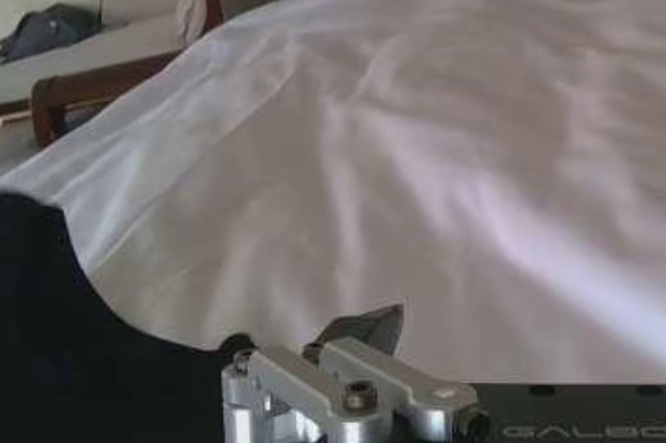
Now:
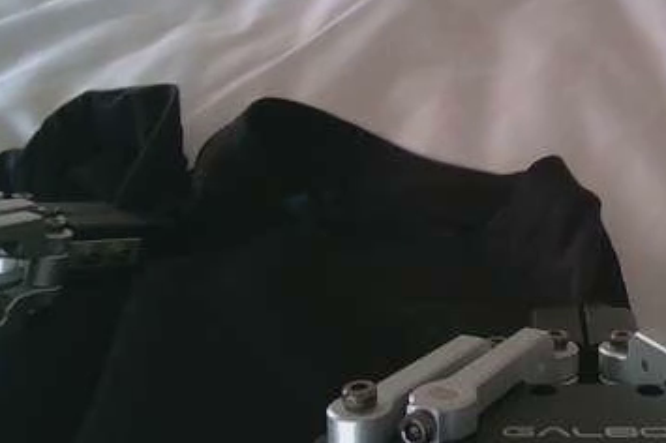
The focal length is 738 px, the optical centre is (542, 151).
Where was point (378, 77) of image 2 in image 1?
[127, 305]
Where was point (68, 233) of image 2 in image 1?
out of view
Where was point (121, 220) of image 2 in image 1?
out of view
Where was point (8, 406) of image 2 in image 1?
out of view
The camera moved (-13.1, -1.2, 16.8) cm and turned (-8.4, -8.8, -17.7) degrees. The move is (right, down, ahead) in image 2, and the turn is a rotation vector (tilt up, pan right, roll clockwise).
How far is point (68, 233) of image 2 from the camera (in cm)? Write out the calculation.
Match in image 1: out of view, so can't triangulate
Depth by eye: about 23.4 cm
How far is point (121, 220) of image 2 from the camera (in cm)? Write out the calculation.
Match in image 1: out of view, so can't triangulate
Depth by eye: about 25.8 cm
